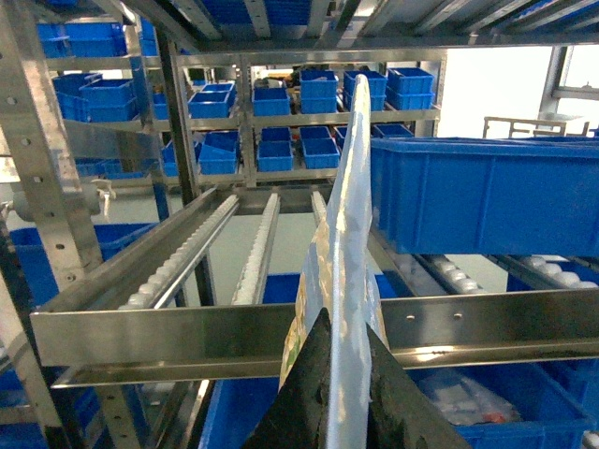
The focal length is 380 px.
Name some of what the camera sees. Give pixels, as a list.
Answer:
- flower gift bag (351,188)

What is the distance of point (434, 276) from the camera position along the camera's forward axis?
610 mm

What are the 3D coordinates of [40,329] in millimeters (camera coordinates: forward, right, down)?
(440, -317, 115)

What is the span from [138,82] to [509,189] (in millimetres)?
998

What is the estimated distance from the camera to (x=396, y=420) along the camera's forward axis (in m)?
0.063

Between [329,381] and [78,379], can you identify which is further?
[78,379]

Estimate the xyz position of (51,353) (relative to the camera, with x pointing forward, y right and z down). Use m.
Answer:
(0.459, -0.318, 0.149)

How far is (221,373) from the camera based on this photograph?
47.0 cm

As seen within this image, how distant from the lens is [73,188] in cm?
52.3

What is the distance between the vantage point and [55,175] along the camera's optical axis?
0.494m

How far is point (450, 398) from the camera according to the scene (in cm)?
110.9

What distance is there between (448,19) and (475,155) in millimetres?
742

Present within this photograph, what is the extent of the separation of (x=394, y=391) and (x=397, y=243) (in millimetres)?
546

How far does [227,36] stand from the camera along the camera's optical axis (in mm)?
1111

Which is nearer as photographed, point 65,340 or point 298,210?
point 65,340

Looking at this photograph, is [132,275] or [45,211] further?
[132,275]

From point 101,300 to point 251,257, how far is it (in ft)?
0.910

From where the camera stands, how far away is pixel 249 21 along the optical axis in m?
1.027
